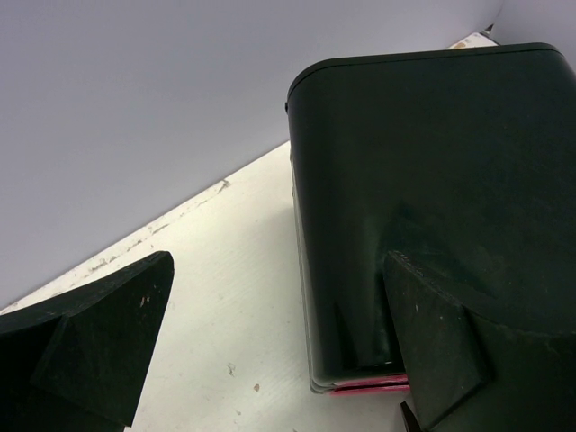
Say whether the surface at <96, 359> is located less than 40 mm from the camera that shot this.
no
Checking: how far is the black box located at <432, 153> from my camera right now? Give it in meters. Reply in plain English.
Measured from the camera, the black box located at <432, 153> is 0.179 m away.
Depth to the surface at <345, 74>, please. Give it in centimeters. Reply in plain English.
The range from the camera to the surface at <345, 74> is 20.7 cm.
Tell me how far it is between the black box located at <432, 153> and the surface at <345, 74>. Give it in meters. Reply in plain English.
From the black box located at <432, 153> to the surface at <345, 74> it is 0.072 m.
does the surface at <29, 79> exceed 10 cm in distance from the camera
yes
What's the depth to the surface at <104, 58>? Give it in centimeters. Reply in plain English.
The camera sees the surface at <104, 58> at a depth of 24.0 cm.
